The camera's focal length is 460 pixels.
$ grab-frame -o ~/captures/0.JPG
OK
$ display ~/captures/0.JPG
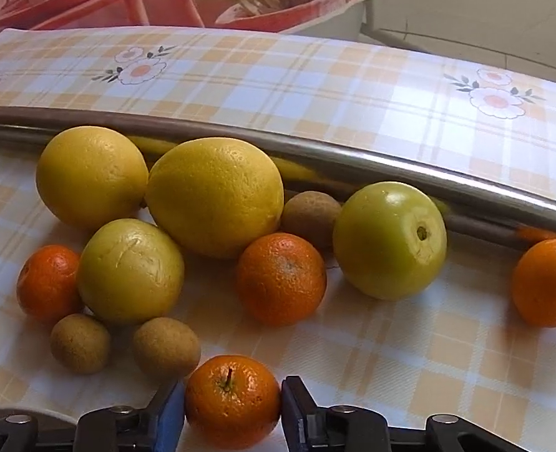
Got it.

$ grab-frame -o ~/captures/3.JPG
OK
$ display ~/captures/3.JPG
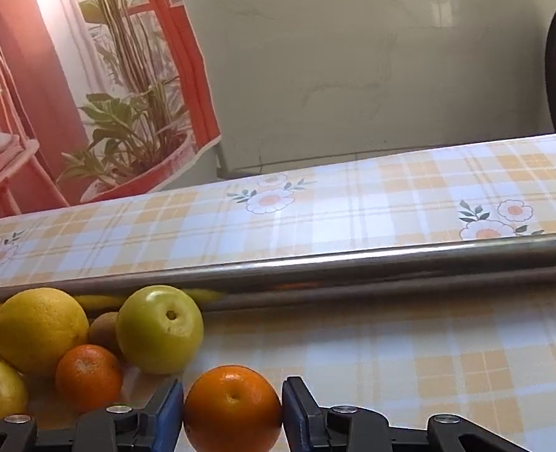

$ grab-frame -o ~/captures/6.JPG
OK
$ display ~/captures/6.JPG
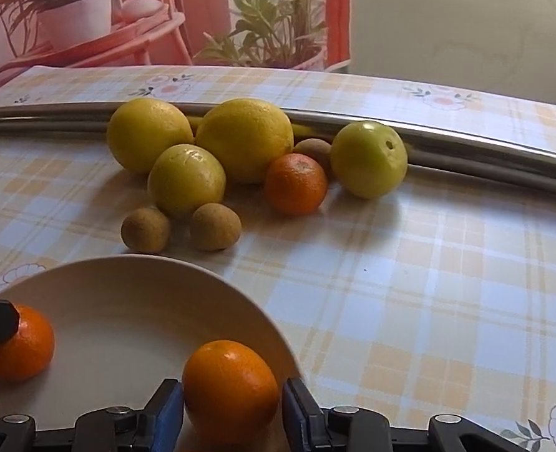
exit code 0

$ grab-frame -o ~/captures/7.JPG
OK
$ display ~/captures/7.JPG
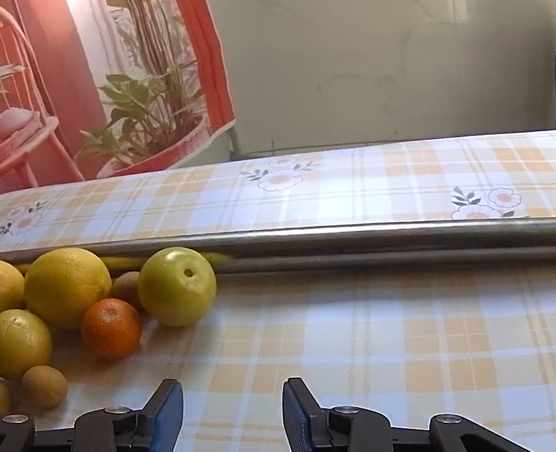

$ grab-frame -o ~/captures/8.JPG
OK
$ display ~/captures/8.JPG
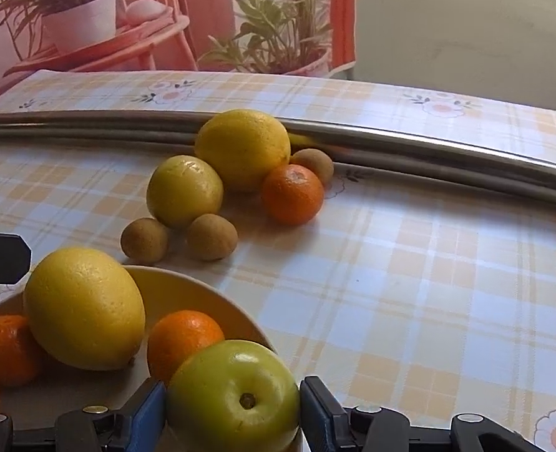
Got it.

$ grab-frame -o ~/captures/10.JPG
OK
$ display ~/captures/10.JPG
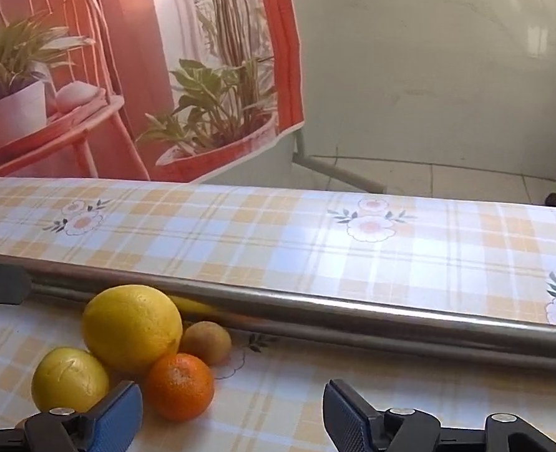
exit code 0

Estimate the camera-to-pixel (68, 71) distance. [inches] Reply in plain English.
About 29.1in.
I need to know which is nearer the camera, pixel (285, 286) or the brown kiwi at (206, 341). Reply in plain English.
Should be the brown kiwi at (206, 341).
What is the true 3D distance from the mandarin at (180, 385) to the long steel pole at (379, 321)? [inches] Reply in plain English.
My estimate is 4.6in.
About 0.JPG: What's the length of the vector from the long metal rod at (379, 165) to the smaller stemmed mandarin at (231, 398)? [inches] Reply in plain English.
My estimate is 5.1in.
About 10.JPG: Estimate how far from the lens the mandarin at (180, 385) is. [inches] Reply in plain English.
9.1in, roughly.
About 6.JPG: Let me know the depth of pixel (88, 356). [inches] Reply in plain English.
Roughly 8.1in from the viewpoint.
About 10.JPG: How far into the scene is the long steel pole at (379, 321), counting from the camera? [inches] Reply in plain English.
Estimated at 10.1in.
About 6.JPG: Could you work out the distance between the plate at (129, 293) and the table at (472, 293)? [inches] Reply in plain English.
Somewhere around 6.9in.
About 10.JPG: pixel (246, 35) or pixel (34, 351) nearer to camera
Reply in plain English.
Pixel (34, 351) is closer.
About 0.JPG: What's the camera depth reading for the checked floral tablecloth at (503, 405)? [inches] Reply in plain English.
The checked floral tablecloth at (503, 405) sits about 6.3in away.
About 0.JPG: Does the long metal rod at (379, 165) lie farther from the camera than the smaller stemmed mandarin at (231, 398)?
Yes
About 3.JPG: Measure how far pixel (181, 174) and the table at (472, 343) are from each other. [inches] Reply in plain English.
Roughly 39.7in in a straight line.
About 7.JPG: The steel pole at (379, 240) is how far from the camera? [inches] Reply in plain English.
It's roughly 10.9in from the lens.
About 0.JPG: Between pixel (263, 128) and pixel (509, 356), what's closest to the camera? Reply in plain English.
Pixel (509, 356), it seems.
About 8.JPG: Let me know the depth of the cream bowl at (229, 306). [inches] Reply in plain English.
I'd say 8.0in.
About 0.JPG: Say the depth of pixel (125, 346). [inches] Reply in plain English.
Its depth is about 7.8in.
